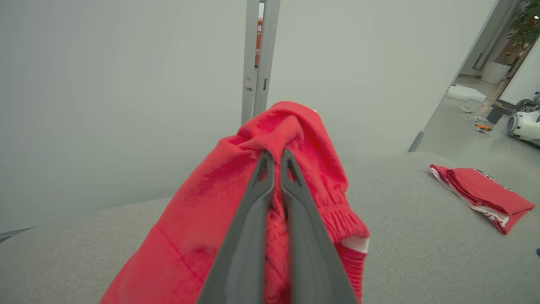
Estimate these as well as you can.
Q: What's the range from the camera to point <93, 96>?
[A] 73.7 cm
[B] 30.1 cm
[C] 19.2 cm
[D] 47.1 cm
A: D
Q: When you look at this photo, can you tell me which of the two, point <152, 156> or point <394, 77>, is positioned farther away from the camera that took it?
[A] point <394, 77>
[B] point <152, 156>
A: A
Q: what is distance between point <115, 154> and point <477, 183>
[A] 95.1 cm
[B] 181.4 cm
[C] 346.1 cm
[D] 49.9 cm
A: A
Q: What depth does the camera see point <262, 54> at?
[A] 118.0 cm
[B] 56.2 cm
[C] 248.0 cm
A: B
